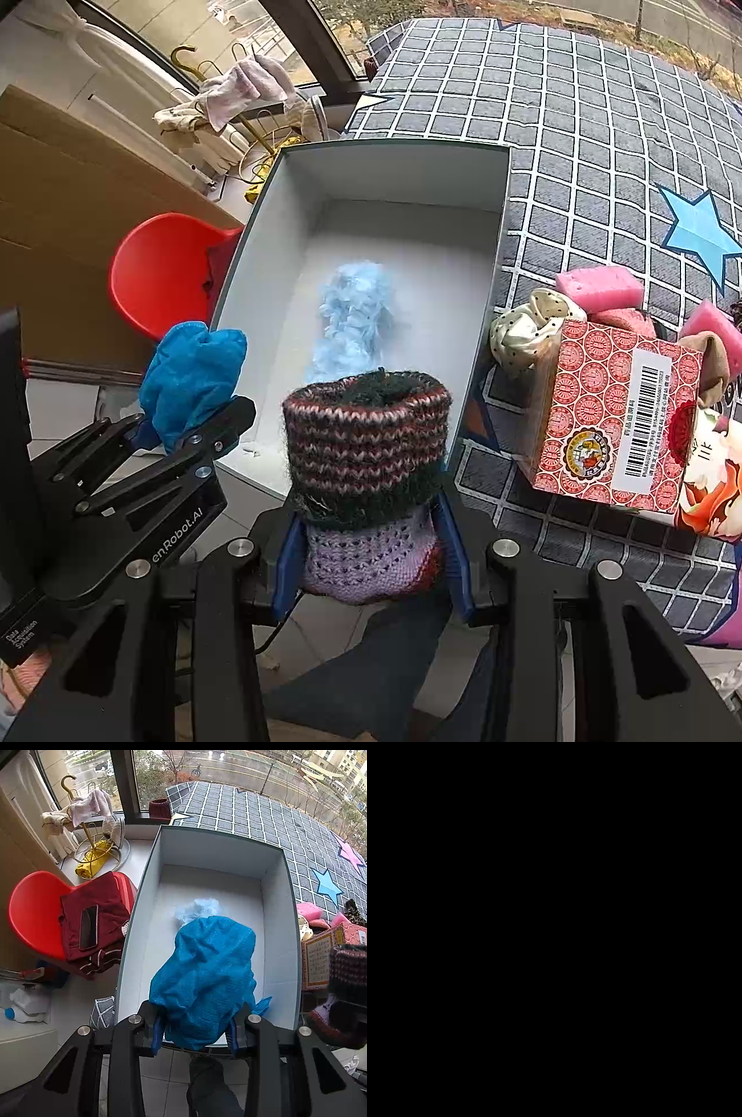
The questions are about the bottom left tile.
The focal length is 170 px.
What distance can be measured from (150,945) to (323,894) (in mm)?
423

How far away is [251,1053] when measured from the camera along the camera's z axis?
0.195ft

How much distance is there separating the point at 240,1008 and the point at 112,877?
64.2cm

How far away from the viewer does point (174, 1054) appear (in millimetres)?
688

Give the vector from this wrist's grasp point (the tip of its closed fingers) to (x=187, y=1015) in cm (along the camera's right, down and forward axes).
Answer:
(-0.6, -0.5, -5.8)

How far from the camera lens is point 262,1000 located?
202 mm

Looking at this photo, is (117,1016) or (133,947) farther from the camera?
(133,947)

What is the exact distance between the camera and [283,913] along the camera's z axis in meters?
0.226

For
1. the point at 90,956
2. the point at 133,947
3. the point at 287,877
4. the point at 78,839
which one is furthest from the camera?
the point at 78,839

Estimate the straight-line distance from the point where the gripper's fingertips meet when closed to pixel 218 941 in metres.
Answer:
0.064

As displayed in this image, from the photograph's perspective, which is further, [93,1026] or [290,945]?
[93,1026]

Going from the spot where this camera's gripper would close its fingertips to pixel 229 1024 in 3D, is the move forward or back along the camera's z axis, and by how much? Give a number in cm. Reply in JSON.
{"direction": "back", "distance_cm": 5.4}

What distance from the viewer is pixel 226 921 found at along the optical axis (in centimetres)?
8.5

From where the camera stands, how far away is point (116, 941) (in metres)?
0.513

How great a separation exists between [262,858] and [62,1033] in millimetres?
1172

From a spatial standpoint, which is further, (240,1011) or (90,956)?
(90,956)

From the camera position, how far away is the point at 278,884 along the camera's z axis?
244mm

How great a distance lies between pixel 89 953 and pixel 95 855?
0.720 m

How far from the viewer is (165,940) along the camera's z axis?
0.276 meters

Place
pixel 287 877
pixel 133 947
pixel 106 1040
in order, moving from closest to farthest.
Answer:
pixel 106 1040 < pixel 133 947 < pixel 287 877

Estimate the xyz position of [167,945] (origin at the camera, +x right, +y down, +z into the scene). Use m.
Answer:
(-0.026, 0.018, 0.274)

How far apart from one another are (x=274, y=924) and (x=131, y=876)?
918 millimetres

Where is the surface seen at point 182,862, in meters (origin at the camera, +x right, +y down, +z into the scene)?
(-0.003, -0.135, 0.311)

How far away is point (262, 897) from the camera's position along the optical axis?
1.010 ft

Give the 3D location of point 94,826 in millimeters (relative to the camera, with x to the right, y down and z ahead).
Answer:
(-600, -715, 887)

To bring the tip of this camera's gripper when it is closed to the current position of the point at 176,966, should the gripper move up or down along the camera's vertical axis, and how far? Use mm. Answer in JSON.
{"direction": "up", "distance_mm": 27}

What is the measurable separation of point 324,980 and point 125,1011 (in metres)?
0.250
